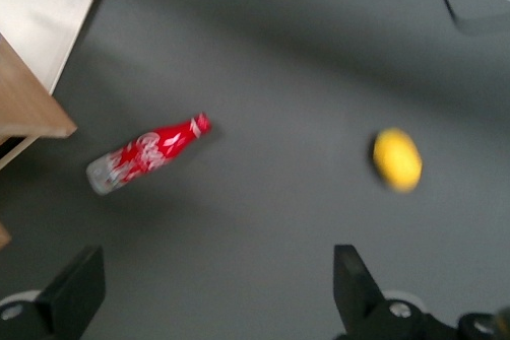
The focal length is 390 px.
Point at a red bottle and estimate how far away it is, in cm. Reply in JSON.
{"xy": [144, 153], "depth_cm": 56.4}
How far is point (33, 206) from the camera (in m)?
0.62
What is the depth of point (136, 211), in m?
0.61
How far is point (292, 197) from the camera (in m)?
0.59
